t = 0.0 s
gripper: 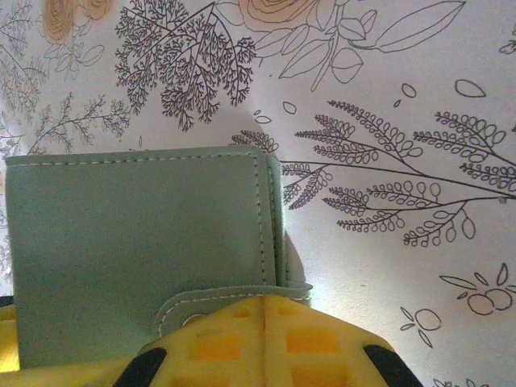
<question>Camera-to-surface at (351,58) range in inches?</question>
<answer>3.5 inches</answer>
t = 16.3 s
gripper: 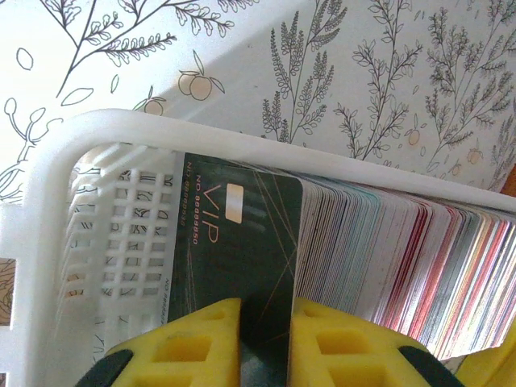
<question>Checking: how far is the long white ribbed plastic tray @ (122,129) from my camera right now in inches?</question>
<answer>3.1 inches</answer>
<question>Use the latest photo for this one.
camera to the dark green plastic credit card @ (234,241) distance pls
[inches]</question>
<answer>3.7 inches</answer>
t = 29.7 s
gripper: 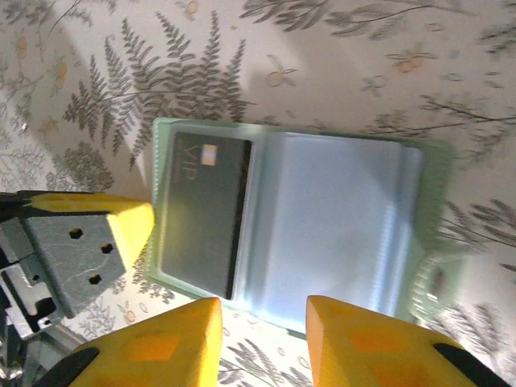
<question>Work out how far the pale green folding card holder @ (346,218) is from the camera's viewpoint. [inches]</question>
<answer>5.6 inches</answer>
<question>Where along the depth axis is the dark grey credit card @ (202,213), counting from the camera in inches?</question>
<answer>6.9 inches</answer>
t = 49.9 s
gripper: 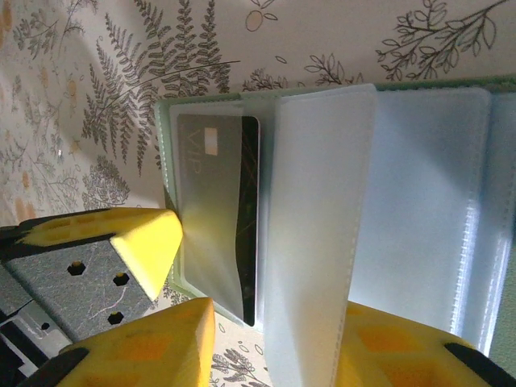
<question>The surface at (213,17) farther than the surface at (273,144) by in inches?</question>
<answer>1.1 inches</answer>
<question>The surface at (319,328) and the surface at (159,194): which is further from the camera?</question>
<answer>The surface at (159,194)</answer>
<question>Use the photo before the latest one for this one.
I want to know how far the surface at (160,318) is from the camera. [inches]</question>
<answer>3.0 inches</answer>
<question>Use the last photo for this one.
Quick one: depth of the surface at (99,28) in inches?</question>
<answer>7.9 inches</answer>
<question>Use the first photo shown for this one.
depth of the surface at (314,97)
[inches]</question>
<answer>3.7 inches</answer>
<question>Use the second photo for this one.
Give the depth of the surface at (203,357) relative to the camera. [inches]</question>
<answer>2.8 inches</answer>
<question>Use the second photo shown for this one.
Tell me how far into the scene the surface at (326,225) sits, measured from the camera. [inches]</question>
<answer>3.9 inches</answer>
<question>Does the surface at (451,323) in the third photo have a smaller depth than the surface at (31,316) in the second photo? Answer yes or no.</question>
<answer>No</answer>
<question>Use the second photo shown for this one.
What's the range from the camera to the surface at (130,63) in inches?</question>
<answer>4.4 inches</answer>
